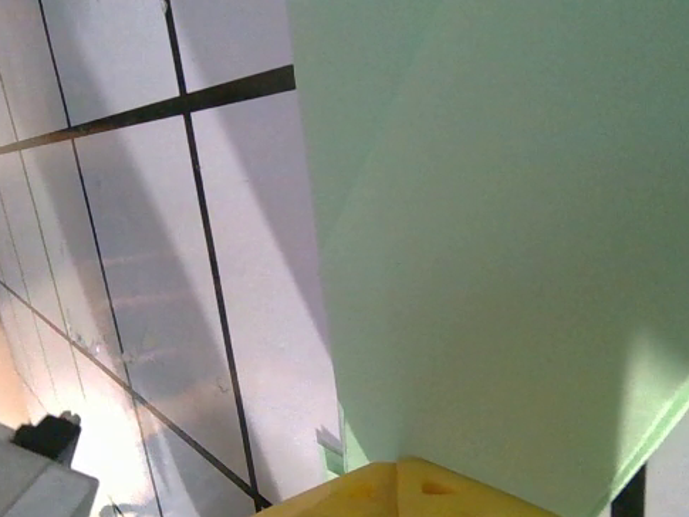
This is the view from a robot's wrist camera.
I need to know which is nearer the camera, point (9, 504) or point (595, 479).
Point (595, 479)
I need to know which is nearer the camera, point (472, 169) or point (68, 506).
Point (472, 169)
I need to know which is nearer the camera, point (83, 131) or point (345, 431).
Point (345, 431)
Please compute the straight-line distance between point (68, 506) and point (595, 479). Answer in metres. Roughly is fine.
About 0.09 m
is the camera less than 0.07 m away from point (118, 23)
Nope
